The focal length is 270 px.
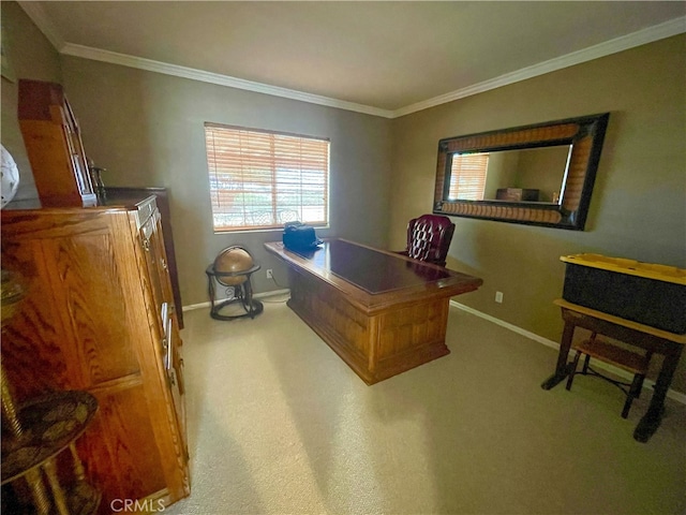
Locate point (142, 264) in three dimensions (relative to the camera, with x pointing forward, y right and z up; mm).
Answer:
(979, -727, -25)

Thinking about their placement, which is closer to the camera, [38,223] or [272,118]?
[38,223]

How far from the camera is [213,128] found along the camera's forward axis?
2.94 meters

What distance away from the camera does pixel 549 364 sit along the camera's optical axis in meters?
2.26

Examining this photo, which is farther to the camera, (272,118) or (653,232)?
(272,118)

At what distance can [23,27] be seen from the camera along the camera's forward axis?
5.50 ft

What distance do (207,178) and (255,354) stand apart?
1.97m

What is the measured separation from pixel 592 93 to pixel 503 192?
951 mm

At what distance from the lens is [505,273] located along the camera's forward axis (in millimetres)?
2857

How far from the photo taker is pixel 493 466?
141cm

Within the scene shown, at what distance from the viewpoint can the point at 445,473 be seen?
1.37 m

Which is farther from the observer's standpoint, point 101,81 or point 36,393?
point 101,81

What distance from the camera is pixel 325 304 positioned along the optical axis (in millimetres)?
2582

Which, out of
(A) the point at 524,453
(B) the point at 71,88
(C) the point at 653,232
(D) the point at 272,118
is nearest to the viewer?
(A) the point at 524,453

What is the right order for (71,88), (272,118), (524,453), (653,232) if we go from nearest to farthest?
(524,453)
(653,232)
(71,88)
(272,118)

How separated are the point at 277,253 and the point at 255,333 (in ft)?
2.70

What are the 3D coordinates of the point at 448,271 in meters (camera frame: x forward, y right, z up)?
(2.21, 0.86, -0.12)

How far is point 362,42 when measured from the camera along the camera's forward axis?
210cm

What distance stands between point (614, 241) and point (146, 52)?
13.7 ft

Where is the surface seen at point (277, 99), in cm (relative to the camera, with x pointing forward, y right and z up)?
(316, -77, 185)

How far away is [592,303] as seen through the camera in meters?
1.76

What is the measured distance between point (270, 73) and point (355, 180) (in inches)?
66.2

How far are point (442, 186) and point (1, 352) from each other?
3.62 meters
